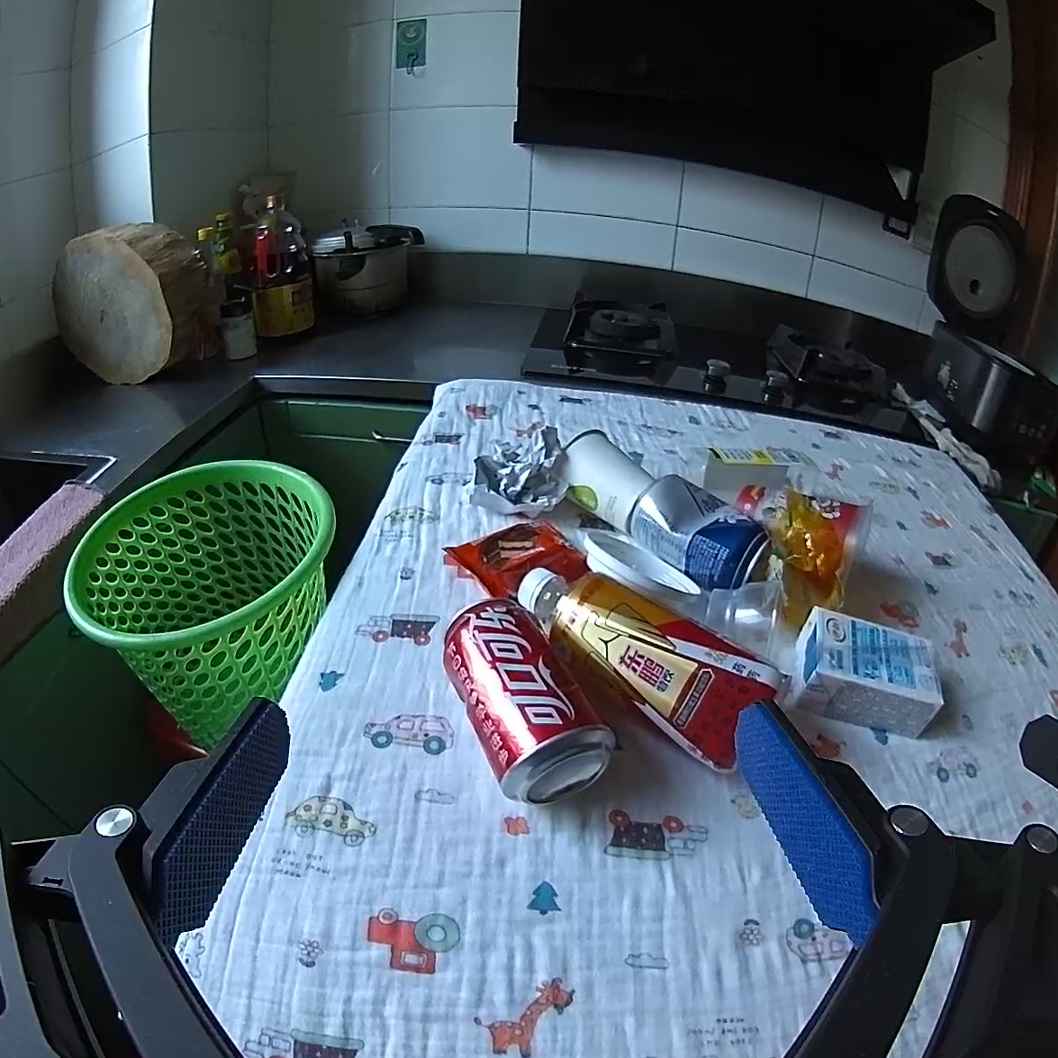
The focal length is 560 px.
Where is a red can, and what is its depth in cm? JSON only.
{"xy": [545, 743], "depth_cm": 24.8}
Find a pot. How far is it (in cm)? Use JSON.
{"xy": [360, 267], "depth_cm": 98.1}
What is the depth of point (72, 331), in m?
0.769
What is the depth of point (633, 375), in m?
0.834
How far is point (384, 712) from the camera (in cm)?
32.8
